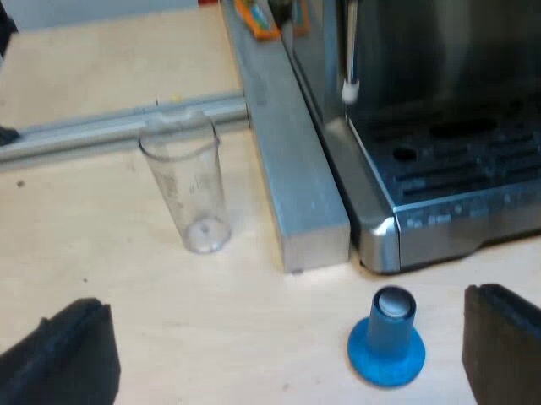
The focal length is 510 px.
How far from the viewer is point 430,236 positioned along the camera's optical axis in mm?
366

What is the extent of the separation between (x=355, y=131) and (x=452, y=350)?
185mm

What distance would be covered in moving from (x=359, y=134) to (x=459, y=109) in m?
0.089

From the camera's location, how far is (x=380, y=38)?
1.292ft

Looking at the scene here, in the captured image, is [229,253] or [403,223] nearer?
[403,223]

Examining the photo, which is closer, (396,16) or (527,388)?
(527,388)

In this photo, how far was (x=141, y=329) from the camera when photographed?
379mm

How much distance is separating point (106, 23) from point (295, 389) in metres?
0.559

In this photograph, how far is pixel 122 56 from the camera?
628 millimetres

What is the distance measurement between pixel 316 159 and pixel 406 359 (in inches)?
6.56

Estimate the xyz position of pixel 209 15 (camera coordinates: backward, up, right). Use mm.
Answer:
(-679, 263, -90)

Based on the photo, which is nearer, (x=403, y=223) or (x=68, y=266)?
(x=403, y=223)

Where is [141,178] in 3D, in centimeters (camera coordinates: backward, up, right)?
(-48.5, 3.5, -12.8)

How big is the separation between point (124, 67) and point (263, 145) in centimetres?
27.4

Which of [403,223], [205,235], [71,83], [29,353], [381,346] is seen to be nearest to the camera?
[29,353]

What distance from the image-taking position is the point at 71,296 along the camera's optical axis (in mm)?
403

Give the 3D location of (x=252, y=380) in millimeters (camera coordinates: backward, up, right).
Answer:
(-347, -111, -17)

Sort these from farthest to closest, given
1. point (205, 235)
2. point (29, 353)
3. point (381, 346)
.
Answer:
point (205, 235) > point (381, 346) > point (29, 353)

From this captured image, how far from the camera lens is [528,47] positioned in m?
0.428

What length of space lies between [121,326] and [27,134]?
0.238m

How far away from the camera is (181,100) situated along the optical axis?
0.513m

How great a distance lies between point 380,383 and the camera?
0.332 m

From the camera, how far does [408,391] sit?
0.335 m
